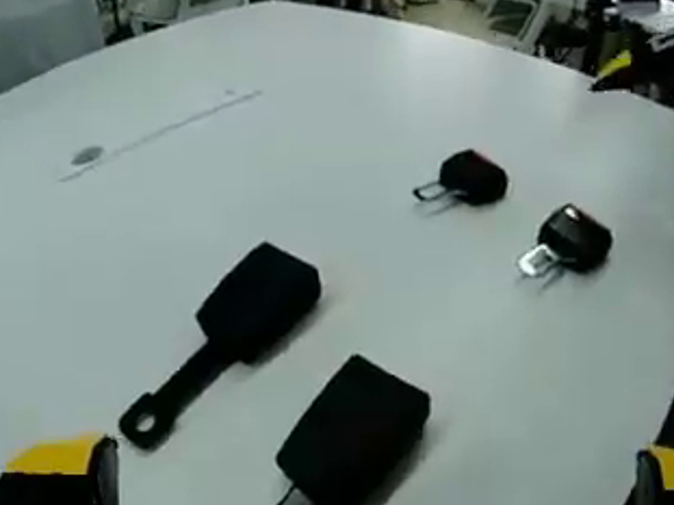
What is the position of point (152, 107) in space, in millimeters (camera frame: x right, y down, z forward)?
(-224, -170, 503)

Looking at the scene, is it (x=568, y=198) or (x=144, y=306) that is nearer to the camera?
(x=144, y=306)

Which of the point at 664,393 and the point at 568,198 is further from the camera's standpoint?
the point at 568,198

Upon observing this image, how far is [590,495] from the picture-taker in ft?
0.624

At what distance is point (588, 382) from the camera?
0.239m

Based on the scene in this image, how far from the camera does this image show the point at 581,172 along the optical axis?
1.291 ft

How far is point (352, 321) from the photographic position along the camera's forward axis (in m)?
0.281

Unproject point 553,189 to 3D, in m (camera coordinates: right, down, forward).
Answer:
(0.191, -0.055, 0.373)

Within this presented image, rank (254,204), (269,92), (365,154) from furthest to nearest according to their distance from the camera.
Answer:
(269,92) > (365,154) > (254,204)

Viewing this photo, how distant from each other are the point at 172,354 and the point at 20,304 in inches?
5.64

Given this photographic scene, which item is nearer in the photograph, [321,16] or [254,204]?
[254,204]

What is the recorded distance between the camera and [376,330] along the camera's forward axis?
0.276 metres

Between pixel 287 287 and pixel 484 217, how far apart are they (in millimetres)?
169

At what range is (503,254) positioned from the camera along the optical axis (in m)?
0.319

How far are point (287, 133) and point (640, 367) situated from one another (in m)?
0.369

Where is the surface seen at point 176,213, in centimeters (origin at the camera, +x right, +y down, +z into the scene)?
(-13.1, -3.0, 35.9)

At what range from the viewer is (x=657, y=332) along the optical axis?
25.9 centimetres

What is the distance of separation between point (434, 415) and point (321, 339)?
8.0 centimetres

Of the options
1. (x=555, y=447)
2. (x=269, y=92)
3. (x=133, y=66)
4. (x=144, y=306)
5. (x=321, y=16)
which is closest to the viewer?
(x=555, y=447)

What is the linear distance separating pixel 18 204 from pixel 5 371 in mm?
200

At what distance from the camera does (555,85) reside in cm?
54.5

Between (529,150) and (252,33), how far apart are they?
500 millimetres

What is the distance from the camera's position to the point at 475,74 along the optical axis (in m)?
0.556
